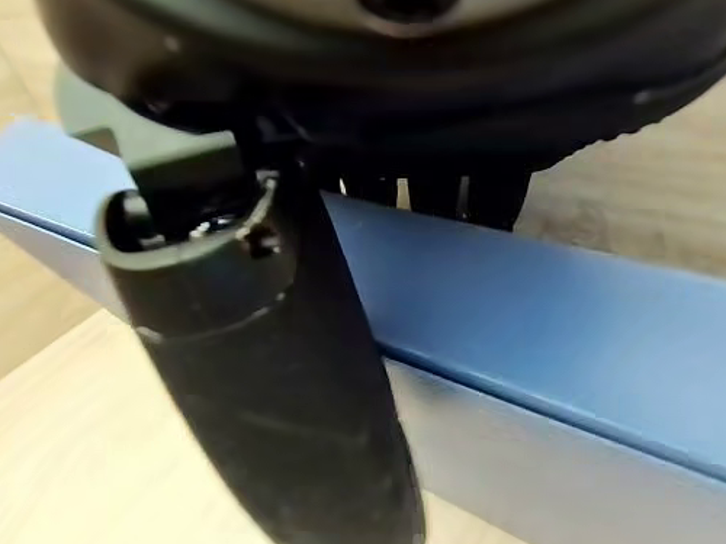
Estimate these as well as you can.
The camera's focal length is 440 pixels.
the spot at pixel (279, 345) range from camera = 0.06 meters
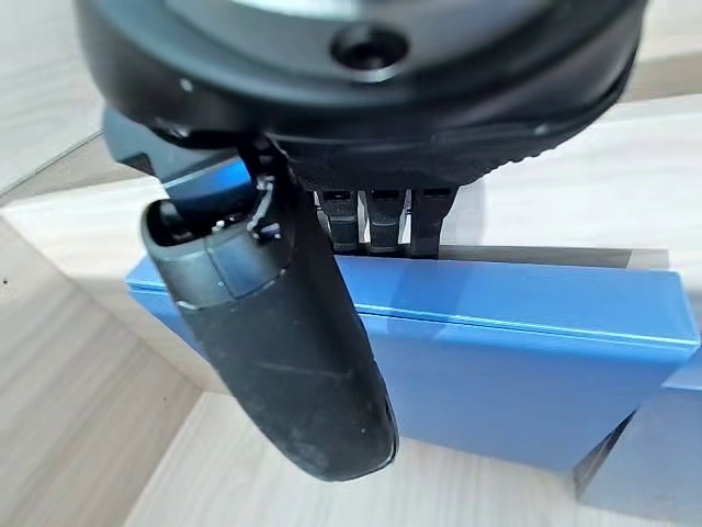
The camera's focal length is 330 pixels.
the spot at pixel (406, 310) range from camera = 0.15 meters
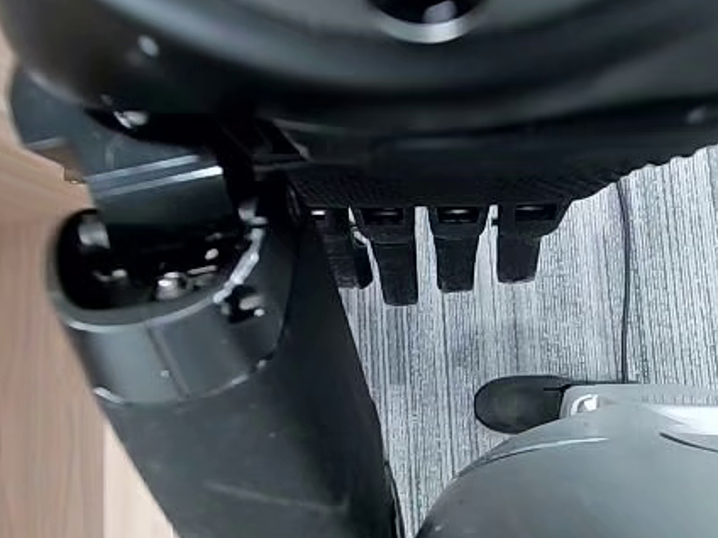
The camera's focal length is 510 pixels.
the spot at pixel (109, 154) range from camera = 0.07 meters
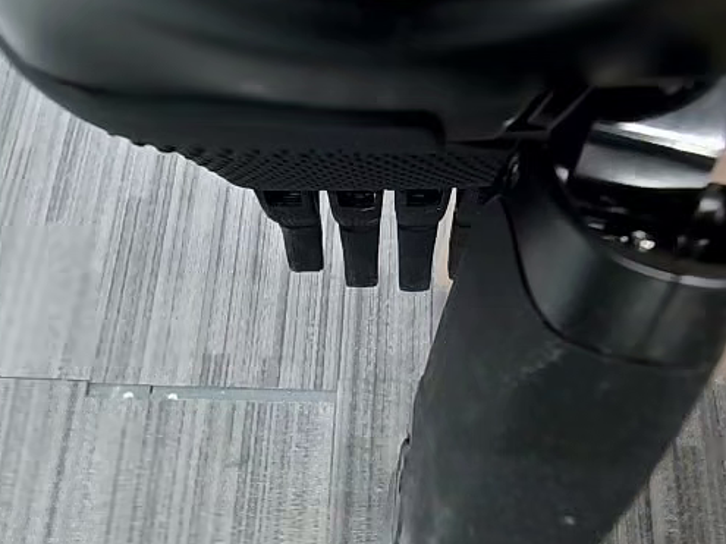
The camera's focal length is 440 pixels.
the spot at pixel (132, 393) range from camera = 0.55 meters
